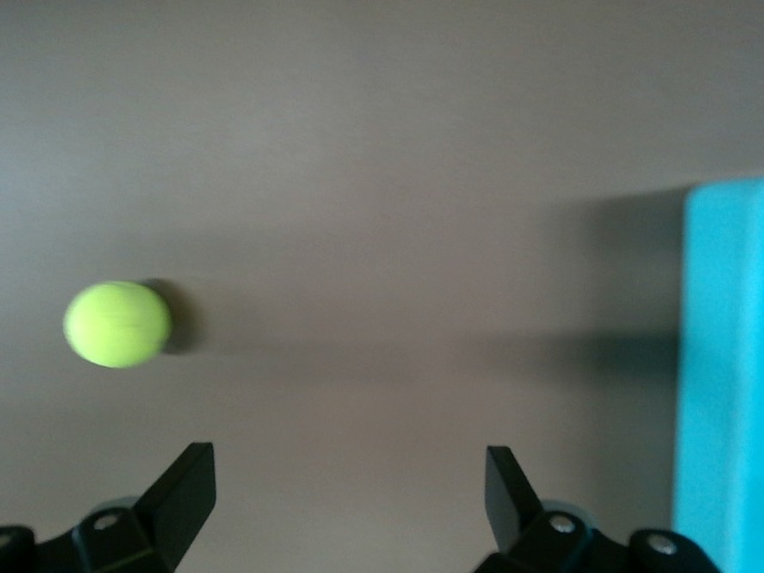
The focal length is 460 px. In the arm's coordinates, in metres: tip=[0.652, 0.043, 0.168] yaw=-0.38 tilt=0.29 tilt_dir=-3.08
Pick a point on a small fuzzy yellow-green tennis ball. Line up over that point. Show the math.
Small fuzzy yellow-green tennis ball: at (117, 322)
Going straight down, the gripper lands at: (431, 317)
Offset right in the image ≈ -0.209 m
Offset up in the image ≈ 0.000 m
Image right, in the arm's axes = (cos(yaw), sin(yaw)) = (cos(-0.38), sin(-0.38)) = (0.929, -0.371)
Image up, in the arm's axes = (-sin(yaw), cos(yaw)) = (0.371, 0.929)
Move = offset right * image right + offset up * image up = -0.209 * (0.929, -0.371) + 0.000 * (0.371, 0.929) = (-0.194, 0.078) m
Target = tip + move = (0.652, 0.043) + (-0.194, 0.078) = (0.458, 0.121) m
Distance to move = sqrt((-0.194)^2 + 0.078^2) = 0.209 m
Lined up before the move (within 0.02 m)? 0.209 >= 0.02, so no
